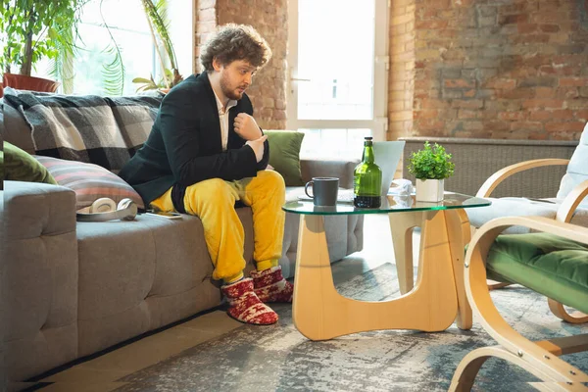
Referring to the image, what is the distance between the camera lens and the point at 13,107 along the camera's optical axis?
2.50m

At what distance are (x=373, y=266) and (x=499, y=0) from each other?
292cm

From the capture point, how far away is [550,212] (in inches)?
102

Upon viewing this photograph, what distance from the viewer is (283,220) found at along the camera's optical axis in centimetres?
269

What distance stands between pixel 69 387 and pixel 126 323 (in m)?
0.35

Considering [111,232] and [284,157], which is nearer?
[111,232]

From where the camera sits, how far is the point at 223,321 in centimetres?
242

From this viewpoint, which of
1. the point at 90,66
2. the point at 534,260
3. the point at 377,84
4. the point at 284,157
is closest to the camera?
the point at 534,260

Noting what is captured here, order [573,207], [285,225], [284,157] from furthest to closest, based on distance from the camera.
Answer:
[284,157], [285,225], [573,207]

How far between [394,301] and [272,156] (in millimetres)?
1442

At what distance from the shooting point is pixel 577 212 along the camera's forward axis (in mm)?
2570

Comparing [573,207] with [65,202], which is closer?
[65,202]

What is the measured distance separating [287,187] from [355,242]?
51 centimetres

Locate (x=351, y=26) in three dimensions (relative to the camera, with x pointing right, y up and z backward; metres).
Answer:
(0.49, 1.45, -5.62)

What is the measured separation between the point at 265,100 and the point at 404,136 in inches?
51.7

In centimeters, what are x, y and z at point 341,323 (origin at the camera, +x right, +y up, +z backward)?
(16, -43, -222)

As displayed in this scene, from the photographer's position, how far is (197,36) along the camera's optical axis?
4.76 m

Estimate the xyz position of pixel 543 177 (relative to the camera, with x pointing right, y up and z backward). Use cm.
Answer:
(177, 13, -464)

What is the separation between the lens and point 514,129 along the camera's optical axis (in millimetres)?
5312

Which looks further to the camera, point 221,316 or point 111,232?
point 221,316

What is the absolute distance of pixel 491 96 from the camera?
17.5 feet

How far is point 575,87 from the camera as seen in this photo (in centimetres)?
512

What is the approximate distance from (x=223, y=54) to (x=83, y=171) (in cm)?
69
